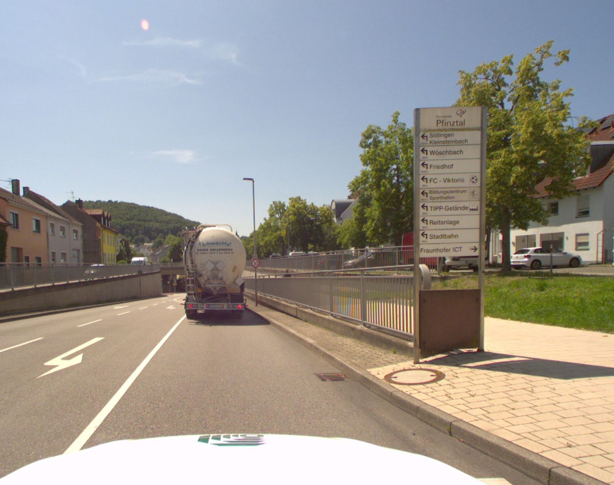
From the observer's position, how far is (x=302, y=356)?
815 centimetres

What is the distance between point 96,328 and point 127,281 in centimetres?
3149

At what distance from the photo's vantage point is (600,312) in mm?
9424

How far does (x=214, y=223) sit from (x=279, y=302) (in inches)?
214

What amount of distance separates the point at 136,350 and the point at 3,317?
453 inches

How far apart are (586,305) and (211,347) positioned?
8.19m

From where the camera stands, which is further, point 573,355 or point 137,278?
point 137,278

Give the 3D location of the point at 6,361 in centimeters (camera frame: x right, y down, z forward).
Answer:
(-586, 226, 675)

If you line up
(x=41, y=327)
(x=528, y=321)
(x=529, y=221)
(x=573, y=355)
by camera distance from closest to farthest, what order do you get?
(x=573, y=355), (x=528, y=321), (x=41, y=327), (x=529, y=221)

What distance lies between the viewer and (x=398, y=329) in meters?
7.70

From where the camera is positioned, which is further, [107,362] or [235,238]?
[235,238]

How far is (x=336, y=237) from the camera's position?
237 ft

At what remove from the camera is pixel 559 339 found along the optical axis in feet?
24.3

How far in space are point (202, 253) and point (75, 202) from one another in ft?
188

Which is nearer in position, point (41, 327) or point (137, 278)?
point (41, 327)

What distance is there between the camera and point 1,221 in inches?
1069

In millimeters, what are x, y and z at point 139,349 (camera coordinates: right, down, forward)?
(-3841, 2395, 8538)

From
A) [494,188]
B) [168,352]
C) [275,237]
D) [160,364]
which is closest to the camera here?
[160,364]

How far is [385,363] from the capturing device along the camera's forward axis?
21.8 feet

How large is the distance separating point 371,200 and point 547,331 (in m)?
21.0

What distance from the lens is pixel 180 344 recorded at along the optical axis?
9.52 m

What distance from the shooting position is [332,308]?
11.6 m

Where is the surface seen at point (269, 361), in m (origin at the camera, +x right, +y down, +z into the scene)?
(-0.75, 2.23, 7.52)
